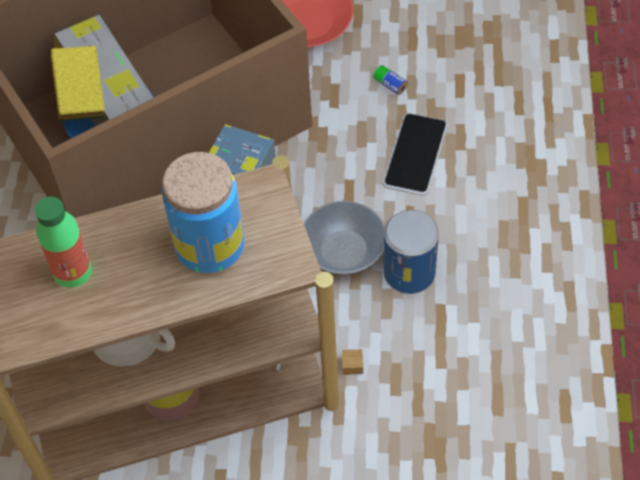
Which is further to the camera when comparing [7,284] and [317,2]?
[317,2]

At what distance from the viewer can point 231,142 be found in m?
1.698

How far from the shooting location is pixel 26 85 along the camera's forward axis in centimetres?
196.8

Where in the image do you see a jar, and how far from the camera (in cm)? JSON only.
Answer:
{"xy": [203, 212], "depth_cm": 133.8}

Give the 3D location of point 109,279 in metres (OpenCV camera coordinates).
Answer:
(-0.238, 0.045, 1.440)

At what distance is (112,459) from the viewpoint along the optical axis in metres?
1.661

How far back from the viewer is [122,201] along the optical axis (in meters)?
1.825

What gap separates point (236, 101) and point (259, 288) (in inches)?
17.91

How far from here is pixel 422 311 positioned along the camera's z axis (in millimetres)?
1776

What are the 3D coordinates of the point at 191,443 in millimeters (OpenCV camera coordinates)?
(-168, 267, 1670)

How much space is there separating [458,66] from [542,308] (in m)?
0.451

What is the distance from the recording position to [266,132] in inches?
74.81

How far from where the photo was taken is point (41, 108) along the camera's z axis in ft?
6.534

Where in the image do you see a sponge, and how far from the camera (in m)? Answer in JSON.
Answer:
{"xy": [77, 83], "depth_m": 1.809}

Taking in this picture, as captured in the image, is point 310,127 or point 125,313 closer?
point 125,313

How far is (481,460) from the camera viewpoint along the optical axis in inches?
65.07

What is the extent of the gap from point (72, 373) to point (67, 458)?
0.167 m

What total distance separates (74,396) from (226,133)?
16.12 inches
